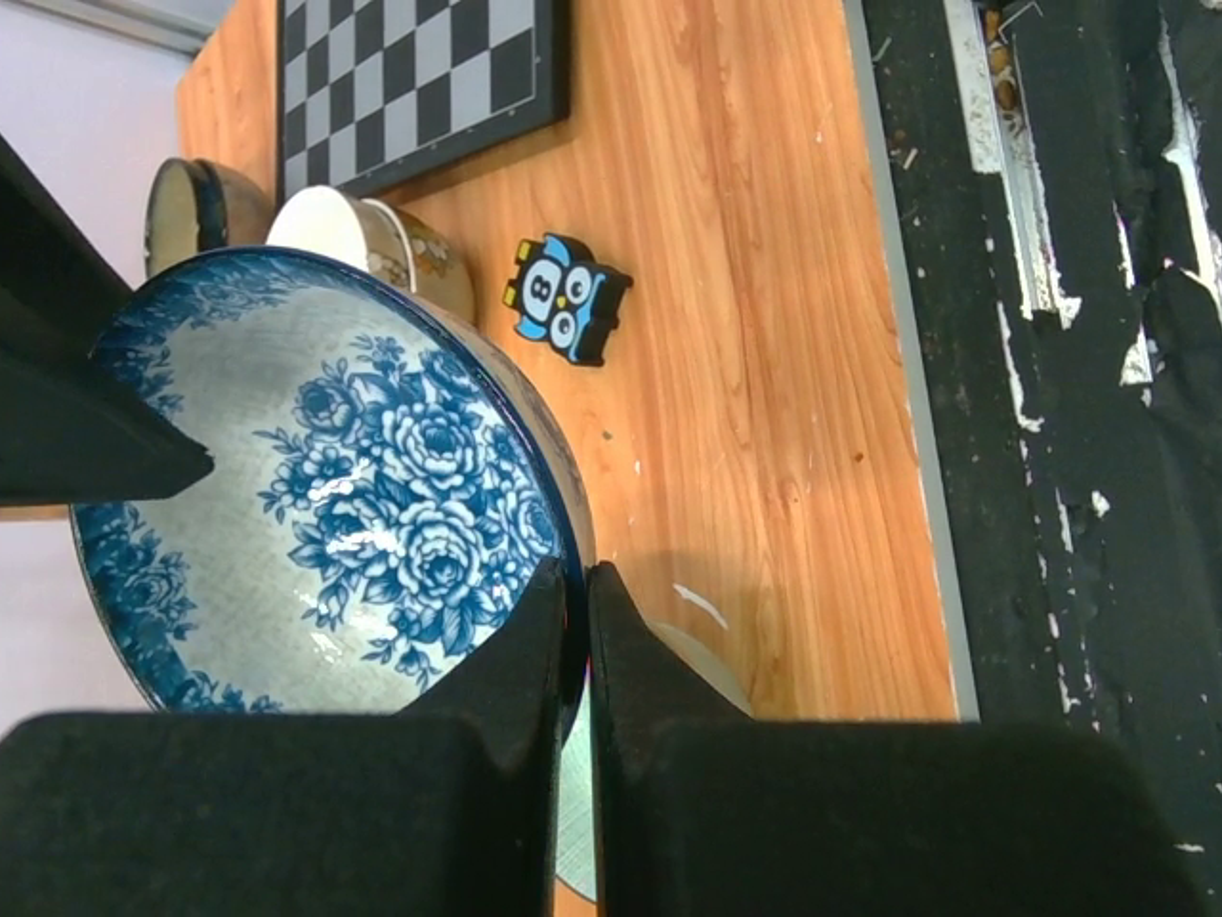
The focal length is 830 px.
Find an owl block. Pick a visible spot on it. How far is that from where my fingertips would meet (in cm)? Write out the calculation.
Where the fingertips would meet: pixel (577, 570), depth ~ 14.9 cm
Owl block: pixel (564, 291), depth ~ 40.5 cm
Ahead = object depth - fingertip depth = 40.5 - 14.9 = 25.6 cm
Right of the fingertips ~ -0.8 cm
Down from the fingertips ~ -10.5 cm
Total distance = sqrt(ahead**2 + right**2 + down**2) = sqrt(25.6**2 + (-0.8)**2 + (-10.5)**2) = 27.7 cm
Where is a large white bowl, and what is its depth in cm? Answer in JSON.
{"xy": [300, 587], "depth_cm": 19.7}
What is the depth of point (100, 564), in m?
0.18
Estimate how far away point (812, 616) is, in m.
0.33
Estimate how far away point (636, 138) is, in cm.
39.3
